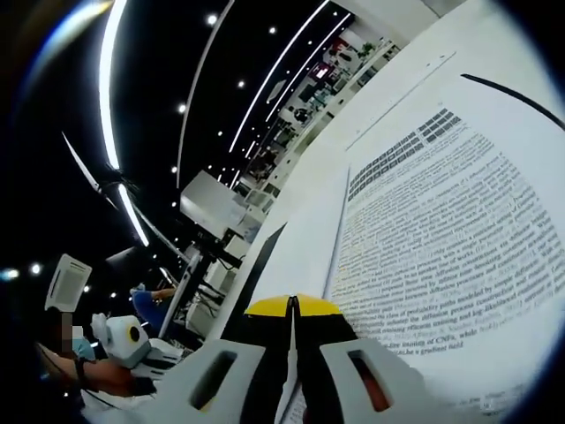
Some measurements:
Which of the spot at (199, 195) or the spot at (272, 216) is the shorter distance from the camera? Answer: the spot at (272, 216)
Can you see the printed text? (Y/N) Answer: Y
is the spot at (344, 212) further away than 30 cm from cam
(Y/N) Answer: N
